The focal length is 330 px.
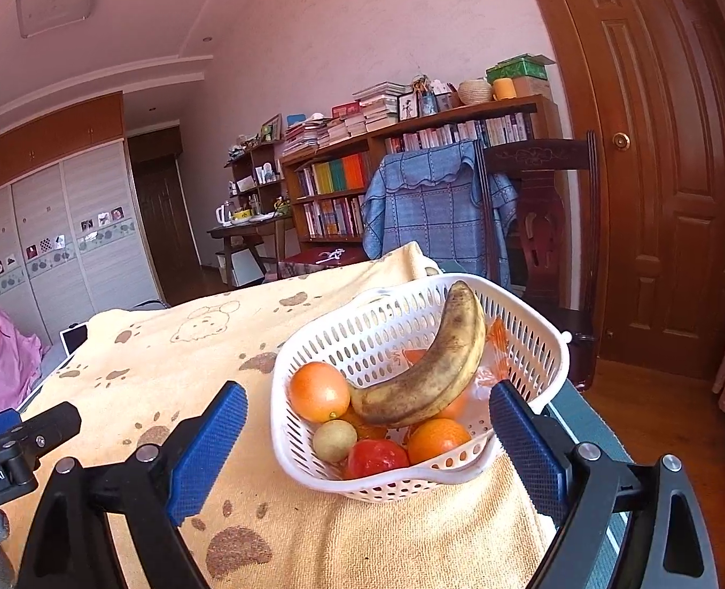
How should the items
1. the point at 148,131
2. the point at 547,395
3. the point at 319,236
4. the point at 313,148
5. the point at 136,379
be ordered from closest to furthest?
the point at 547,395 < the point at 136,379 < the point at 313,148 < the point at 319,236 < the point at 148,131

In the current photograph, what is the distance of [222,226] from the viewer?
254.0 cm

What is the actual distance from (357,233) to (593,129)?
134.1 centimetres

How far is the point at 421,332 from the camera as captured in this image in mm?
277

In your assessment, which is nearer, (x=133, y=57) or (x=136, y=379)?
(x=136, y=379)

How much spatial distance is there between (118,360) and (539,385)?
1.785ft

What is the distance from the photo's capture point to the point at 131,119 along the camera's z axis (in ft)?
10.88

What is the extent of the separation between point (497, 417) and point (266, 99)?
2884mm

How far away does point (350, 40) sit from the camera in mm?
1507

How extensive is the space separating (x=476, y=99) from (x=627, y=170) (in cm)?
64.4

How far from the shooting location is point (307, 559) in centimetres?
14.0

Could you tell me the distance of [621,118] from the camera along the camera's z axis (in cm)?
80.2

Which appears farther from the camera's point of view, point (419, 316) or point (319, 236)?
point (319, 236)

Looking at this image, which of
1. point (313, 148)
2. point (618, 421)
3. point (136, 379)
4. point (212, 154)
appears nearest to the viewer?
point (136, 379)

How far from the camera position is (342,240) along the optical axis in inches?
72.38

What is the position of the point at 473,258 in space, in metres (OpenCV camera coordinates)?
(0.383, -0.126, 1.095)

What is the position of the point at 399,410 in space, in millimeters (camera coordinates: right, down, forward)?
(20, 63, 172)

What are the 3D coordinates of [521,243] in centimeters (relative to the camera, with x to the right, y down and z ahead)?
(51.2, -16.4, 96.5)

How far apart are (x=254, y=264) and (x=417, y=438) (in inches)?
128.42

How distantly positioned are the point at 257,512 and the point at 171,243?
5700 mm

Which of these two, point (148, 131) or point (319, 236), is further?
point (148, 131)

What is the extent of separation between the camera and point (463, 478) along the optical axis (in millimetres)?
108

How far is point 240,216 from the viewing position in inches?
90.19
